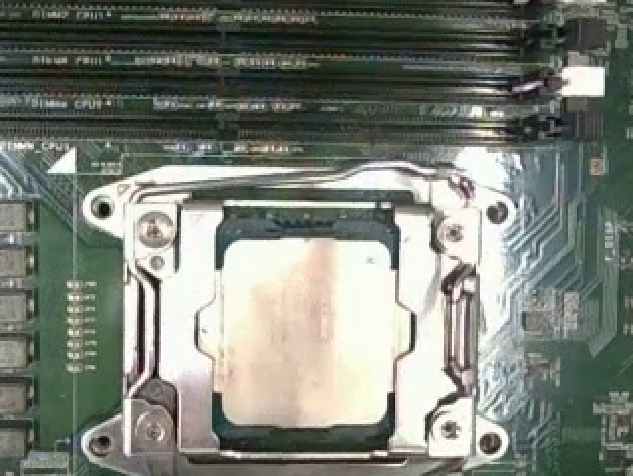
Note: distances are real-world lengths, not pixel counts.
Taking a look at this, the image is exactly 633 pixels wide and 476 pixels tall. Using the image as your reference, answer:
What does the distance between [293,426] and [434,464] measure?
38mm

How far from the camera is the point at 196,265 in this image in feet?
0.600

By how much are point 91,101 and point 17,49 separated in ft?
0.069

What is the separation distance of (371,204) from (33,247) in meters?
0.081

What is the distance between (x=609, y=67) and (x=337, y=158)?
72mm

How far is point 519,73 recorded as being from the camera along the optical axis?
7.80 inches

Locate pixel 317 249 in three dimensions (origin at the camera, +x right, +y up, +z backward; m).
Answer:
(0.000, -0.003, -0.187)

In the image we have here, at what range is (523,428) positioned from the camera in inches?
8.13

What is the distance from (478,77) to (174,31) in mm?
73

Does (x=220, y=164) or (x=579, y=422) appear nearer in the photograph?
(x=220, y=164)

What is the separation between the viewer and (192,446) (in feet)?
0.606

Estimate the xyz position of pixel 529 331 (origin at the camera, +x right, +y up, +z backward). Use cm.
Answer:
(5.2, -2.3, -20.6)

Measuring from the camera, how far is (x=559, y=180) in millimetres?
206

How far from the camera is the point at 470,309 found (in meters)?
0.197

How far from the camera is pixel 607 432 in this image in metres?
0.211

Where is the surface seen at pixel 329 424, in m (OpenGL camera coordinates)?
(0.003, -0.044, -0.189)

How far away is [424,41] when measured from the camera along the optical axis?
196 mm

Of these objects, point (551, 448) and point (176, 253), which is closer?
point (176, 253)

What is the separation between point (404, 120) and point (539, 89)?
1.24 inches

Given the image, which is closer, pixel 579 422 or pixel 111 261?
pixel 111 261

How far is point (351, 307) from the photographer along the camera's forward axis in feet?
0.619
